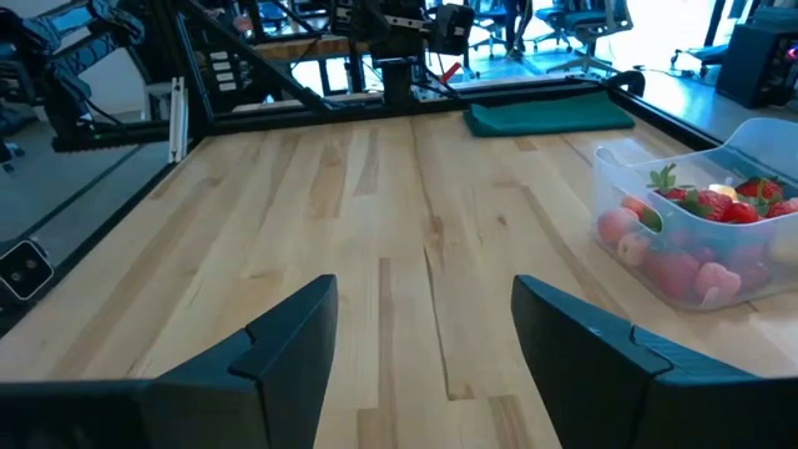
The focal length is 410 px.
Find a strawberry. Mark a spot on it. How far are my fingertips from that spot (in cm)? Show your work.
Where the fingertips would meet: pixel (438, 293), depth ≈ 10.9 cm
Strawberry: pixel (668, 267), depth ≈ 30.9 cm
Forward = object depth - fingertip depth = 30.9 - 10.9 = 20.0 cm
Right of the fingertips ≈ 19.6 cm
Down from the fingertips ≈ 1.4 cm
Distance = √(forward² + right² + down²) = √(20.0² + 19.6² + 1.4²) = 28.0 cm
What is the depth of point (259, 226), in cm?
45.2
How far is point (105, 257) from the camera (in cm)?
42.7
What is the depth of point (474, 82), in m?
0.779
